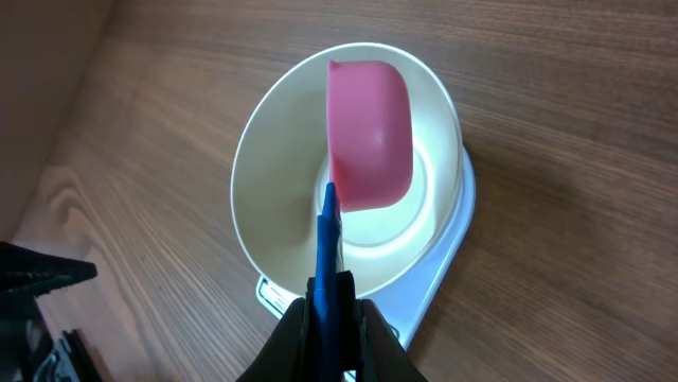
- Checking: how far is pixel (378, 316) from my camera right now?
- 3.2 inches
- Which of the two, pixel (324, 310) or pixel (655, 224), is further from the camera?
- pixel (655, 224)
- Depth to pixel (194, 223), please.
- 17.1 inches
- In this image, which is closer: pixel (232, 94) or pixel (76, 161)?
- pixel (232, 94)
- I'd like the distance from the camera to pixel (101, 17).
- 28.2 inches
